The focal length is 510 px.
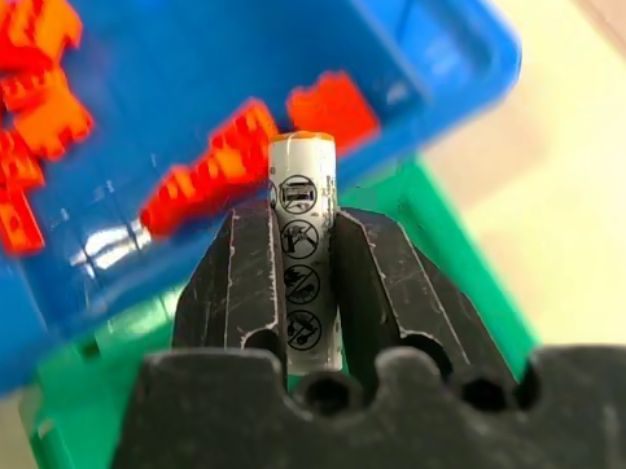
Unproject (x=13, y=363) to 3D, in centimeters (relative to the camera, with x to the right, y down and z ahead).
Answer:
(-10.0, 4.3, 16.4)

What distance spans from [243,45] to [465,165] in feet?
0.412

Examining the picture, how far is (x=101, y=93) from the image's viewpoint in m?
0.250

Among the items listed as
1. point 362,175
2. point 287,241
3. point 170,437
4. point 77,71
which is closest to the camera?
point 170,437

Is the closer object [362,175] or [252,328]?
[252,328]

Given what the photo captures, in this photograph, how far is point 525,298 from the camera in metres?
0.209

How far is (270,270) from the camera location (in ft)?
0.241

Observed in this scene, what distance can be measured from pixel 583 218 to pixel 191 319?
0.636 ft

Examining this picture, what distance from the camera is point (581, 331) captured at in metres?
0.208

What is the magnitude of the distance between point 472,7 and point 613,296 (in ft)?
0.416

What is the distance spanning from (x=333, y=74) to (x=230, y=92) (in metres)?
0.052

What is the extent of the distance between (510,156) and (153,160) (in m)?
0.160

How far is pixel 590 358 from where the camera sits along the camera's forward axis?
0.065m

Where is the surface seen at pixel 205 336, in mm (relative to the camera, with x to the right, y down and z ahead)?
(-14, 13, 65)

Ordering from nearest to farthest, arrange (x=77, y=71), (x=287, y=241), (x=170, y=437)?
(x=170, y=437)
(x=287, y=241)
(x=77, y=71)

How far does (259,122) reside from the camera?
224mm

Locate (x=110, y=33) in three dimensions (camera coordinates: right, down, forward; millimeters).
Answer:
(-108, -108, 260)

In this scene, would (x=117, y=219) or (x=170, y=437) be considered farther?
(x=117, y=219)

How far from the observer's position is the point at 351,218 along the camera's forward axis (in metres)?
0.096

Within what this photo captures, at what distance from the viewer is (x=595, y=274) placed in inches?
8.33

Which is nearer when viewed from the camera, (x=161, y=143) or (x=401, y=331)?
(x=401, y=331)

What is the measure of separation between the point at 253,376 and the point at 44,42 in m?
0.239

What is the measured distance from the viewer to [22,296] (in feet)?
0.704
